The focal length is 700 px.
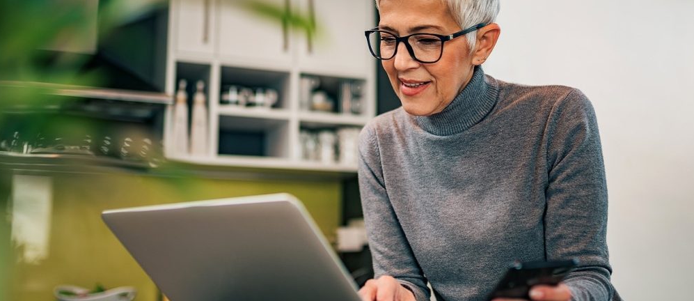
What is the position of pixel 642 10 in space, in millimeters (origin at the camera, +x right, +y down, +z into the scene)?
(1030, -487, 2411)

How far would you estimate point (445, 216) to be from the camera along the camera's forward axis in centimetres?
122

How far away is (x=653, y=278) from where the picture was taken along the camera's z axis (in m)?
2.42

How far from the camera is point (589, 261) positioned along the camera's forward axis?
1.01 m

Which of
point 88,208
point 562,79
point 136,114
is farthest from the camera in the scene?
point 136,114

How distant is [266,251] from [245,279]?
0.08m

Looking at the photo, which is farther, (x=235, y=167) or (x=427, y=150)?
(x=235, y=167)

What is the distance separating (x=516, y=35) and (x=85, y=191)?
7.15 ft

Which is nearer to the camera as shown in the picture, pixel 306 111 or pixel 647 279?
pixel 647 279

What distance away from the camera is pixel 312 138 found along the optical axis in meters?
3.36

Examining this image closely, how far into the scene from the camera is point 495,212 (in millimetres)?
1169

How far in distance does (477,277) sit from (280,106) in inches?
90.8

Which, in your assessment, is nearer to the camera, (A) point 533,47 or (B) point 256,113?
(A) point 533,47

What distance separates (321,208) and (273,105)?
591 millimetres

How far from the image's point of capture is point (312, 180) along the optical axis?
3563 millimetres

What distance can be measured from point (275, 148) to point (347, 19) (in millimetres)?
709

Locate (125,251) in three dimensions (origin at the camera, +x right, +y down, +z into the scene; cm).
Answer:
(-98, 44, 310)

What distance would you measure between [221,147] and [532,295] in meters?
2.95

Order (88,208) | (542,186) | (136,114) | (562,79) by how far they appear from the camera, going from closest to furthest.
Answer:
(88,208)
(542,186)
(562,79)
(136,114)

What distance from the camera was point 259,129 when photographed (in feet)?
11.6

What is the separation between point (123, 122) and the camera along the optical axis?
10.8 feet

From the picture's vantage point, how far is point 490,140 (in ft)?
4.03

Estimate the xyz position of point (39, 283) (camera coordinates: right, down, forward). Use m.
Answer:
(-1.30, 0.56, 2.97)
